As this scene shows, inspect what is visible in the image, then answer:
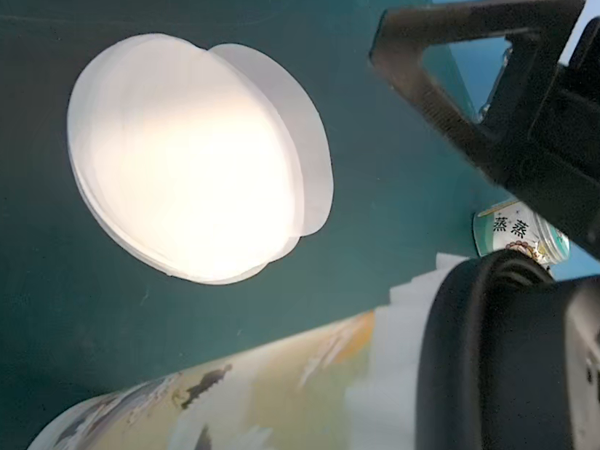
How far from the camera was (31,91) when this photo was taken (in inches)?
8.43

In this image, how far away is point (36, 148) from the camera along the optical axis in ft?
0.691

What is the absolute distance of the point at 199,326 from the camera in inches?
9.55

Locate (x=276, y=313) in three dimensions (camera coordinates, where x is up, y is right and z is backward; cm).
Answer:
(-4.4, -1.0, -27.6)

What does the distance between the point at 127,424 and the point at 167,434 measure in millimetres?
26

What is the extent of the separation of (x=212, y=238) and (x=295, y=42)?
15.7cm

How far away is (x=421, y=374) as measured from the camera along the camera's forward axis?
0.254 feet

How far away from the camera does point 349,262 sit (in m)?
0.329

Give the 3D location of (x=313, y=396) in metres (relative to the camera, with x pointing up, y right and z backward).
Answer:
(-0.029, 0.003, -0.093)

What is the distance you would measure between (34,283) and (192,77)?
0.385 ft

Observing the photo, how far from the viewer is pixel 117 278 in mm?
221

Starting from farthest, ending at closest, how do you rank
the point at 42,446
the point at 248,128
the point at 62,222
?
the point at 248,128, the point at 62,222, the point at 42,446

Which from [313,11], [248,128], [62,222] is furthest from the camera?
[313,11]

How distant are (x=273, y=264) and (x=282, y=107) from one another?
0.095m

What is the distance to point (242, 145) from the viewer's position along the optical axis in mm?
282

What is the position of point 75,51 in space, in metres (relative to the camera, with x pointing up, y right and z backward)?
(0.070, -0.092, -0.230)

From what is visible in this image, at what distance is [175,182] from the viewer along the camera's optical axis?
24.6 centimetres

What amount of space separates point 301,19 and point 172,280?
206mm

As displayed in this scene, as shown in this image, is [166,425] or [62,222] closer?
[166,425]

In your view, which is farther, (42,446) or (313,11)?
(313,11)

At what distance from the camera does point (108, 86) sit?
0.761ft
